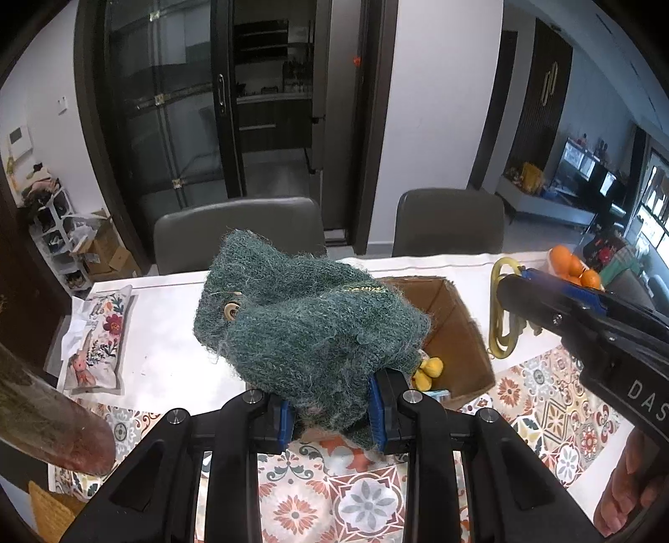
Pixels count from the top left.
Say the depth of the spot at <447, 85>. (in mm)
880 mm
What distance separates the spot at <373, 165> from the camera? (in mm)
1207 mm
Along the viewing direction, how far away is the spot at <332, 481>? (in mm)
258 mm
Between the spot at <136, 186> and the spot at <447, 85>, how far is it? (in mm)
1788 mm
